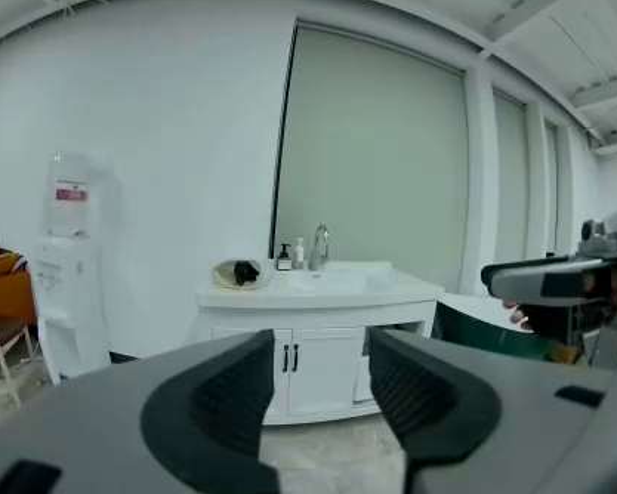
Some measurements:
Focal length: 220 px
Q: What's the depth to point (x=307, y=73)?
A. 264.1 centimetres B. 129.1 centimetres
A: B
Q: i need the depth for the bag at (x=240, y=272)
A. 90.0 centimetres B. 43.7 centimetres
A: A
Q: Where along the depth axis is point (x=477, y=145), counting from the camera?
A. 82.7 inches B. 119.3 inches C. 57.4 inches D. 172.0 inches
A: C
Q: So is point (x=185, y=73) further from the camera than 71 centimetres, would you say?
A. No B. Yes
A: B
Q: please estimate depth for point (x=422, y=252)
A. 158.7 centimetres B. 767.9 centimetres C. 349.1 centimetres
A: A
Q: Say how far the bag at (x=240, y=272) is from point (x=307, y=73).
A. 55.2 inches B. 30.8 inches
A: A
